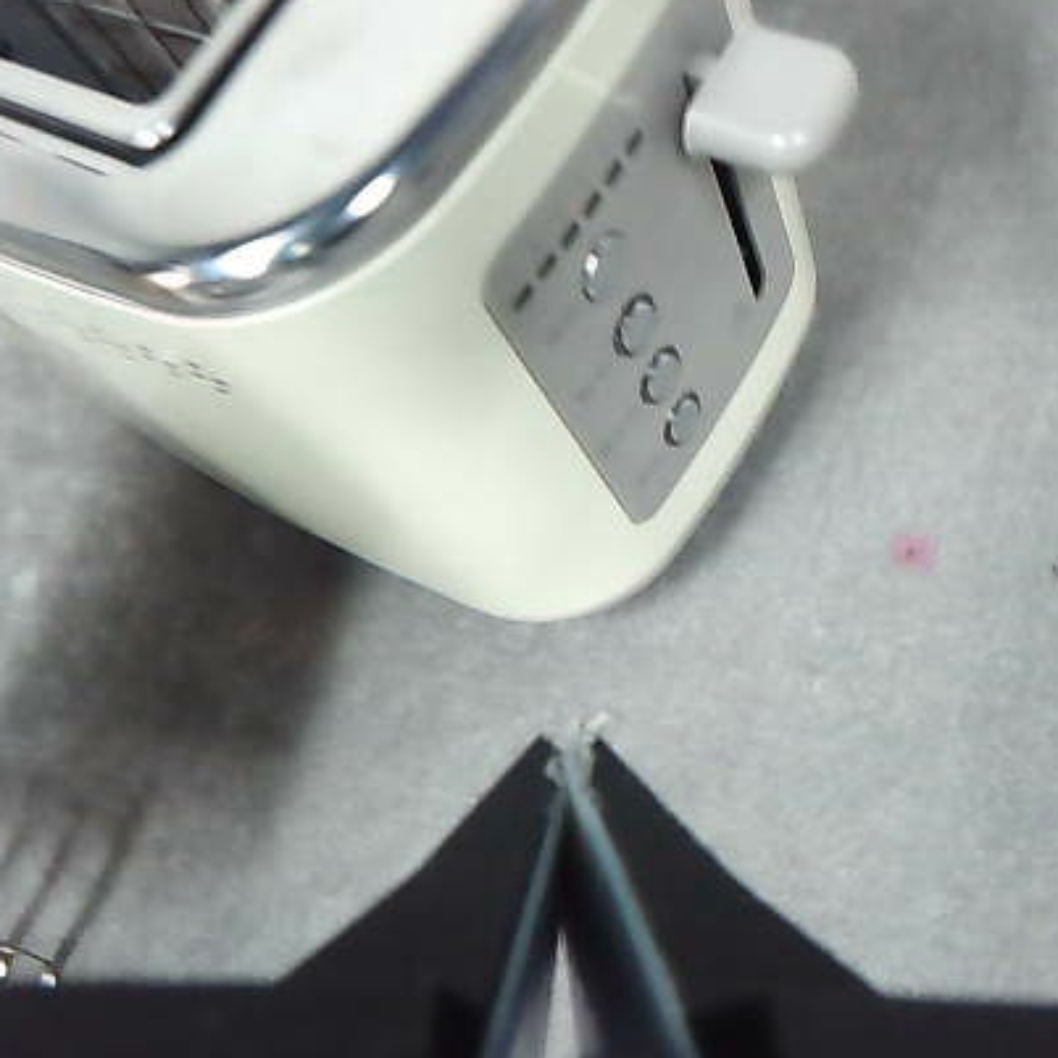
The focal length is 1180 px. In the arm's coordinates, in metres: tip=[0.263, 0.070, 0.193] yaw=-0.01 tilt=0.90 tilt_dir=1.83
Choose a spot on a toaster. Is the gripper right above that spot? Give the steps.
Toaster: pixel (335, 219)
Going straight down, the gripper lands at: (821, 979)
Error right in the picture ≈ -0.044 m
Error up in the picture ≈ 0.094 m
Picture right, in the arm's axes = (cos(yaw), sin(yaw)) = (cos(-0.01), sin(-0.01)) = (1.000, -0.010)
Picture up, in the arm's axes = (-sin(yaw), cos(yaw)) = (0.010, 1.000)
Move = error right * picture right + error up * picture up = -0.044 * (1.000, -0.010) + 0.094 * (0.010, 1.000) = (-0.043, 0.094) m
New position = tip + move = (0.263, 0.070) + (-0.043, 0.094) = (0.220, 0.164) m
Length of the move = sqrt((-0.043)^2 + 0.094^2) = 0.103 m
Lined up (within 0.02 m)? 0.103 >= 0.02, so no
